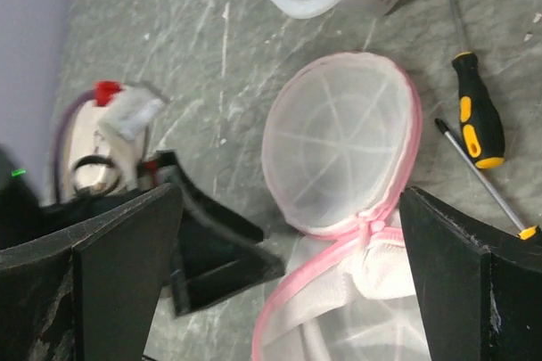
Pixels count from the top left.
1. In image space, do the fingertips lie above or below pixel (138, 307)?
above
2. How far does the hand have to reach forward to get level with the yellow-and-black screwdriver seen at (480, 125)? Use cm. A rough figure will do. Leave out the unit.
9
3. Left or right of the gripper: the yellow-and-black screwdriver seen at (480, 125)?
right
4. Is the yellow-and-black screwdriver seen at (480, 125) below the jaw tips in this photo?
no
